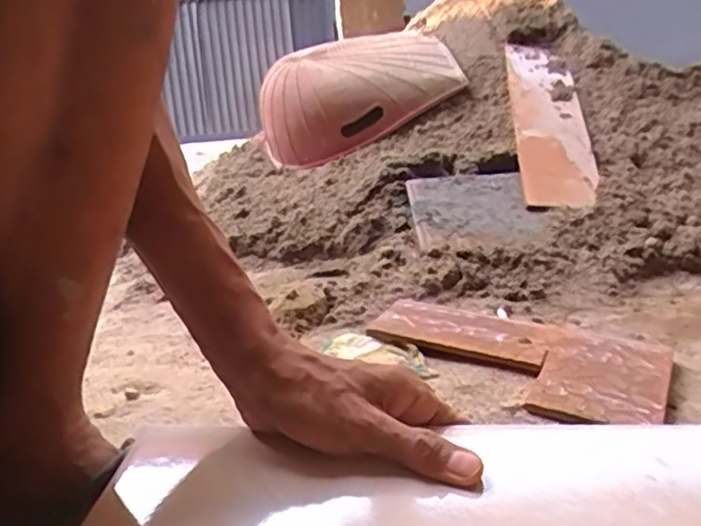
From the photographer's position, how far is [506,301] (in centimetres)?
81.2

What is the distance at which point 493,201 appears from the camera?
1002mm

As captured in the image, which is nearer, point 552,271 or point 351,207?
point 552,271

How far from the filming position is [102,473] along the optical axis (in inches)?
15.80

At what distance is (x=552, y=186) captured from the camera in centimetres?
98.7

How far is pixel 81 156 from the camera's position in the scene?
0.304m

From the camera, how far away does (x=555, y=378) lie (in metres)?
0.628

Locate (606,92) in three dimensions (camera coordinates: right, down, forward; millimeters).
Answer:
(437, -290, 1153)

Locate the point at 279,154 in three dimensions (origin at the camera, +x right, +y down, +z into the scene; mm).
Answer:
(-134, -206, 1286)

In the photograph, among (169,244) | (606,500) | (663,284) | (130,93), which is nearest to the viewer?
(130,93)

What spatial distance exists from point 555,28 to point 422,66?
268mm

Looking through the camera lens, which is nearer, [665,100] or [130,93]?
[130,93]

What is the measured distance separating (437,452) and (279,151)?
0.989 metres

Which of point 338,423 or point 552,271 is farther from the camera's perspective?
point 552,271

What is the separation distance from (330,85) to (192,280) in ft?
2.858

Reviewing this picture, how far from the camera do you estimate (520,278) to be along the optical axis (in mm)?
845

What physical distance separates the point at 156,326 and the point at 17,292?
62.7 centimetres

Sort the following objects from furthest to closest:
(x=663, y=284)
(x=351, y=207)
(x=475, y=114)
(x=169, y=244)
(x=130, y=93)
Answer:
(x=475, y=114) → (x=351, y=207) → (x=663, y=284) → (x=169, y=244) → (x=130, y=93)

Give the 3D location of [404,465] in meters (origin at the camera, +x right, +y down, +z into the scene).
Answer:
(0.029, 0.110, 0.368)

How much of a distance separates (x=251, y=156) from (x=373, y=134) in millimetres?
293

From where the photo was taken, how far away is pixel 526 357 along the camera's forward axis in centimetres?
66.9

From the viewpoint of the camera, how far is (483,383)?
2.106ft

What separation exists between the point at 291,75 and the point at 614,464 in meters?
1.047
